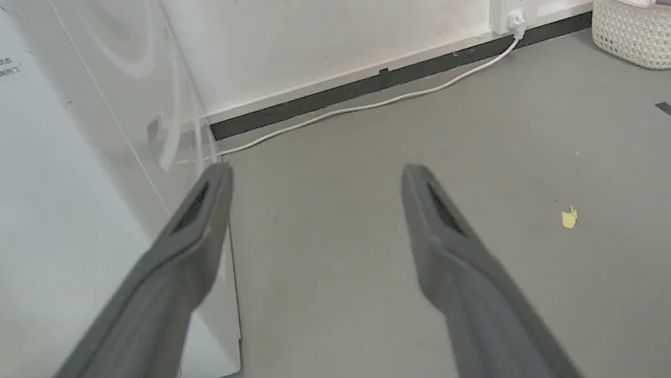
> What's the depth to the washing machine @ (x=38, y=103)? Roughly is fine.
I'd say 25cm.
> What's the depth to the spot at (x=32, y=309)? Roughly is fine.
I'd say 36cm.
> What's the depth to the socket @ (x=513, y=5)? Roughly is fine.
I'd say 88cm.
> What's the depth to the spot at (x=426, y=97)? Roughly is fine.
I'd say 91cm.
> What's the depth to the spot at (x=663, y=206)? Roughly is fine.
I'd say 63cm.
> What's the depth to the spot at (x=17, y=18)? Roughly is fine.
I'd say 22cm.
